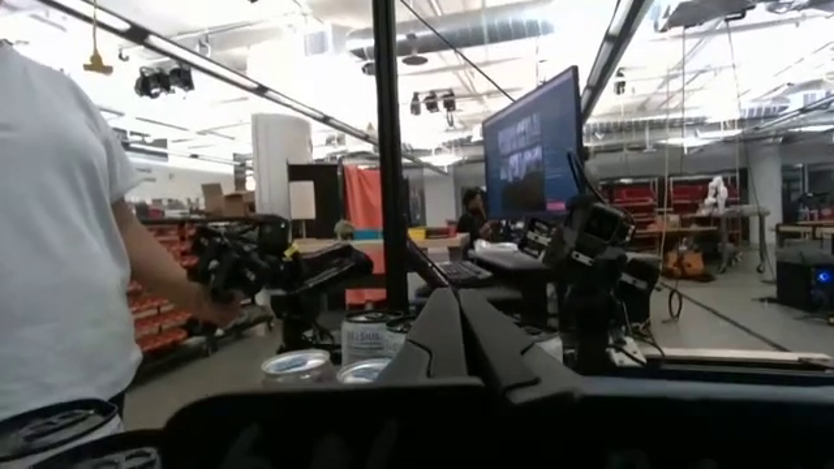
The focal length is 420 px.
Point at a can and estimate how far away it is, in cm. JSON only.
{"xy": [300, 366], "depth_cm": 32.8}
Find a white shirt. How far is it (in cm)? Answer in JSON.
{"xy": [42, 331], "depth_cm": 57.8}
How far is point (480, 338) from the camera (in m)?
0.08
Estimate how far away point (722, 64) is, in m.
4.64
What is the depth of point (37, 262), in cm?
57.6
